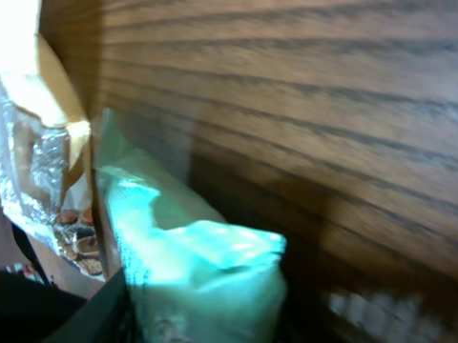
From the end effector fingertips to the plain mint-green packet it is 1.1 inches.
